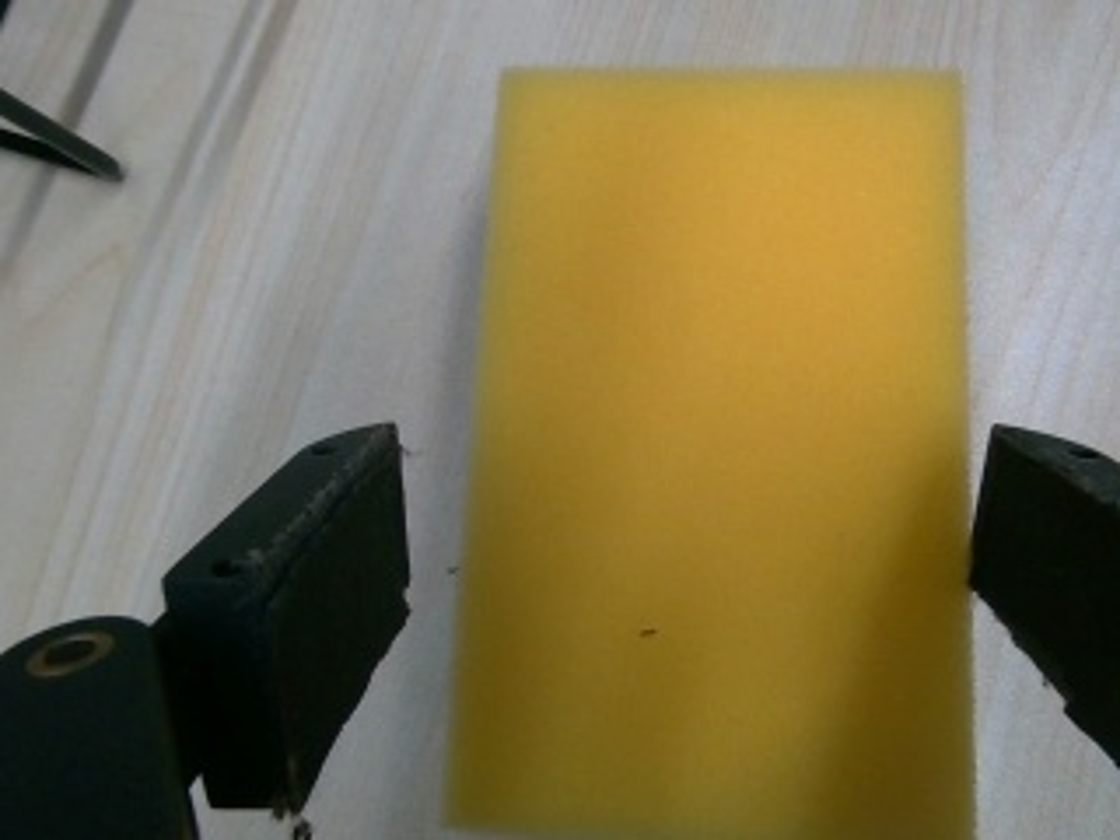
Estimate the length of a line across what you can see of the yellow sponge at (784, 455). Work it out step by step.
Physical span: about 6.7 cm
Endpoints: (474, 455), (964, 455)
Span in pixels = 964 - 474 = 490 px
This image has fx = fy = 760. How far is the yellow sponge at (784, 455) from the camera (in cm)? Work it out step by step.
Distance from the camera = focal length * physical span / span in pixels = 760 * 6.7 / 490 = 10.4 cm
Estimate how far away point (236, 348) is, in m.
0.15
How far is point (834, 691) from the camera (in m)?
0.10
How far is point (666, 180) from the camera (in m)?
0.11
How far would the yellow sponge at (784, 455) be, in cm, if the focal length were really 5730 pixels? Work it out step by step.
Distance from the camera = focal length * physical span / span in pixels = 5730 * 6.7 / 490 = 78.3 cm
